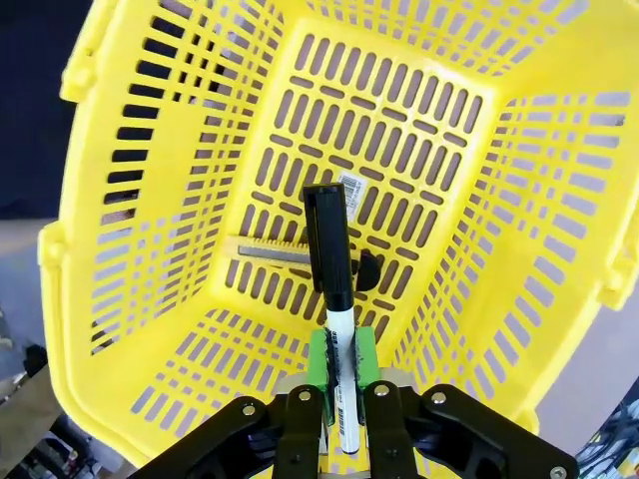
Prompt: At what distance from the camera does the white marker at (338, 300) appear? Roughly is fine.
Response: roughly 5 in

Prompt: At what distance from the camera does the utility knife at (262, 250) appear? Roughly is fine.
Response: roughly 13 in

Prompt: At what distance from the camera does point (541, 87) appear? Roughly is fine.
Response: roughly 8 in

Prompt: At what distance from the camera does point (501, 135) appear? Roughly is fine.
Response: roughly 10 in

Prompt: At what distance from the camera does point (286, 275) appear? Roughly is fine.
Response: roughly 13 in

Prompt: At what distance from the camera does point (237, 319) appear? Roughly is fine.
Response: roughly 13 in

